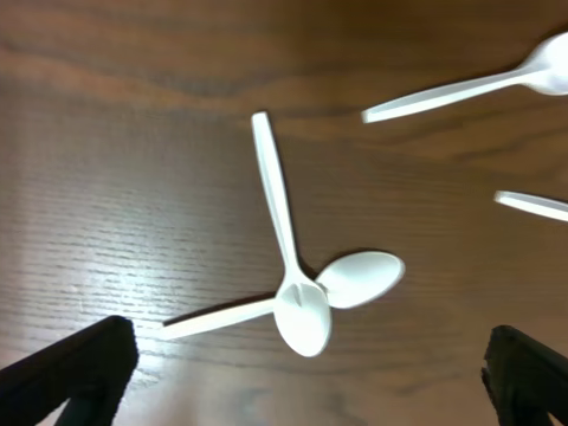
Of the white spoon located at [356, 278] and the spoon handle located at [541, 206], the one closer to the gripper's fingertips is the white spoon.
